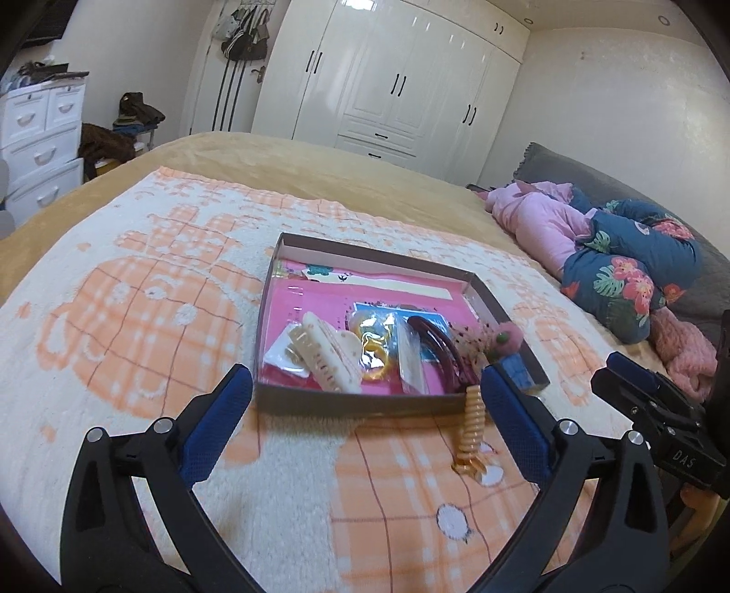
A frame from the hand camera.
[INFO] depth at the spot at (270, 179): 634 mm
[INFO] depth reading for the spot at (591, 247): 657 mm
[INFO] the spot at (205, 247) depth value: 321 mm
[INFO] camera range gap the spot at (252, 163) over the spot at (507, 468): 558 mm
